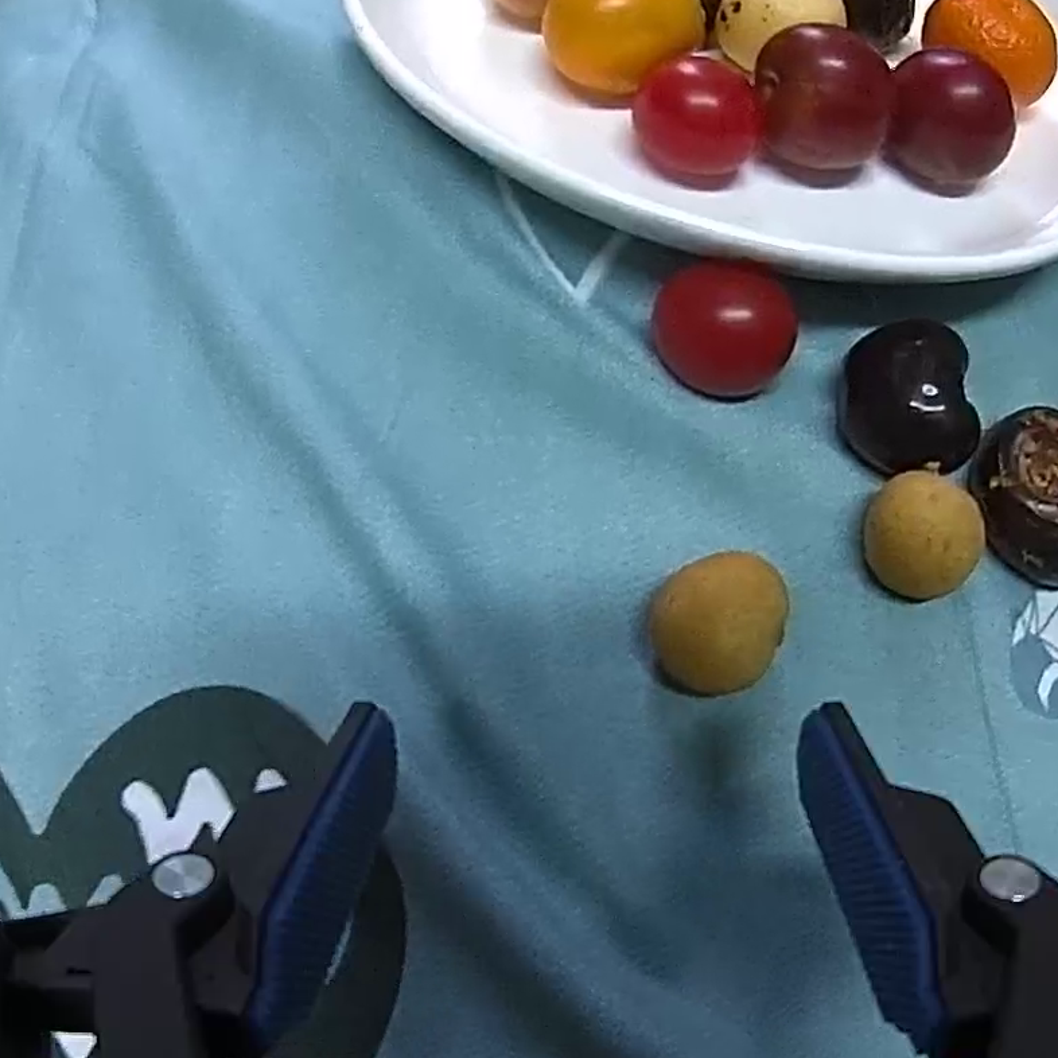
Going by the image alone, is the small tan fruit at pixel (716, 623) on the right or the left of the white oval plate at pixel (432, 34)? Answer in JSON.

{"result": "right"}

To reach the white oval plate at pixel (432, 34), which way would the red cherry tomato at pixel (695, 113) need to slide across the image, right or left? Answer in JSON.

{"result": "left"}

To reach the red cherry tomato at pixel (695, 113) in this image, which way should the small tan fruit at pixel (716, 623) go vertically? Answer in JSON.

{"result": "up"}

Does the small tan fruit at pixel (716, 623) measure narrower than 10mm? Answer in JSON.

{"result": false}

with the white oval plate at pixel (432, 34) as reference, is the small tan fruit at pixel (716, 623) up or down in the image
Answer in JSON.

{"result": "down"}

